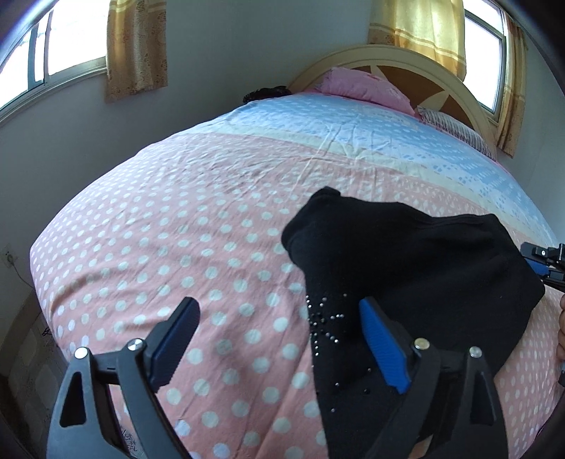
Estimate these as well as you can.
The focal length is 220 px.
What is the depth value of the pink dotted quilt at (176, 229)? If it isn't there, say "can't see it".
approx. 7.2 inches
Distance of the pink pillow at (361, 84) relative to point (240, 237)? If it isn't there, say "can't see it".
approx. 53.3 inches
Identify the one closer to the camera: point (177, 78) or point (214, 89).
point (177, 78)
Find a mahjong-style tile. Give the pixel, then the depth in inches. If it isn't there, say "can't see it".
can't see it
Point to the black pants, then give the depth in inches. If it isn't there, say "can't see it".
(417, 255), 5.1 inches
